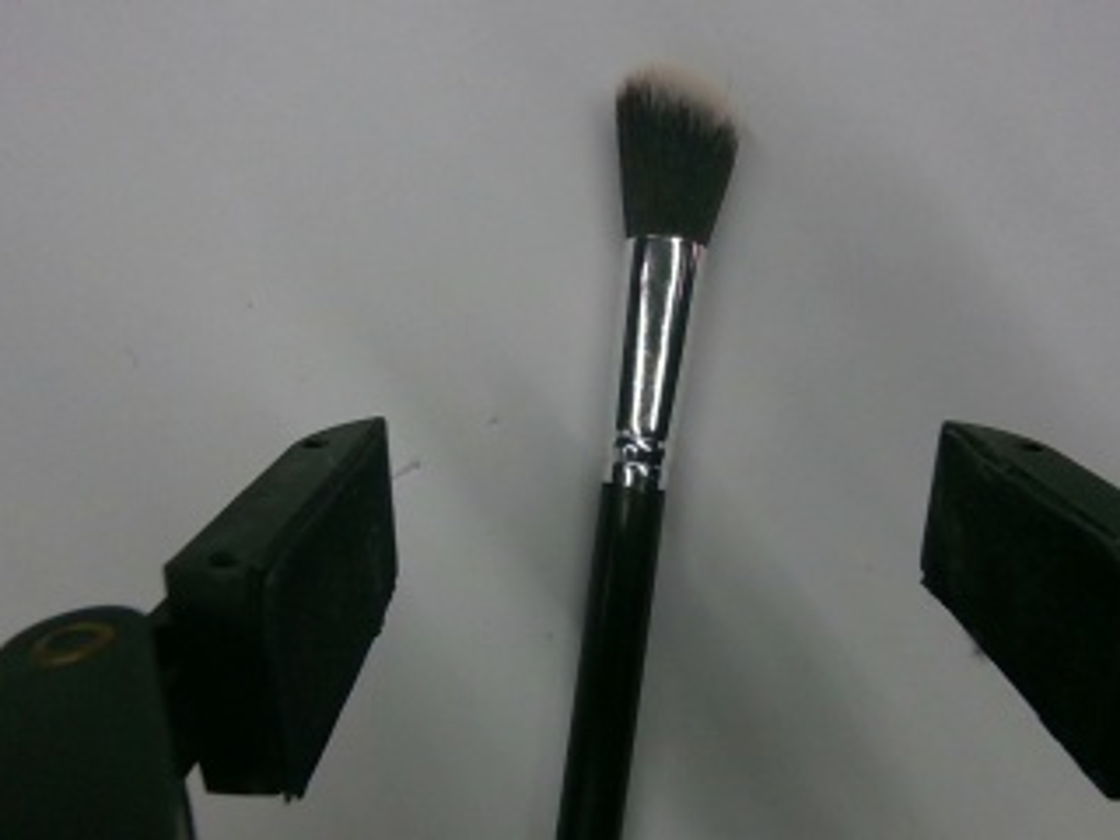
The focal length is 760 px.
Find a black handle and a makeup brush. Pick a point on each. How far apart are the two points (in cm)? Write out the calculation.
Black handle: at (628, 533), depth ≈ 13.4 cm
Makeup brush: at (680, 138), depth ≈ 13.8 cm
Offset across the image ≈ 7.2 cm
Depth offset = 13.8 - 13.4 = 0.4 cm
Straight-line distance = √(offset across the image² + depth offset²) = √(7.2² + 0.4²) = 7.2 cm
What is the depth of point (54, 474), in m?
0.14
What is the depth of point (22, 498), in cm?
14.5
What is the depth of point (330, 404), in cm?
14.6
